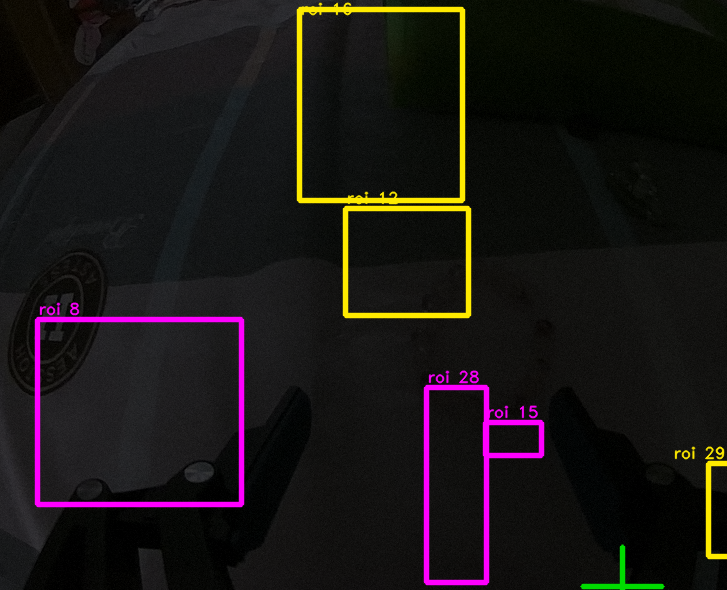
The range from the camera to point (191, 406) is 139 mm.
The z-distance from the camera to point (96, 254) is 187 mm.
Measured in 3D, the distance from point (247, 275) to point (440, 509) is 115 mm.
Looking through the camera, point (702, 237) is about 148 mm away.
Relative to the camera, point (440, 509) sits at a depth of 112 mm.
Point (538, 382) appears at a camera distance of 128 mm.
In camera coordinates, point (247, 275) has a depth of 165 mm.
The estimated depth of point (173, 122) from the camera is 240 mm.
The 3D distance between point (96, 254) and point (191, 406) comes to 112 mm.
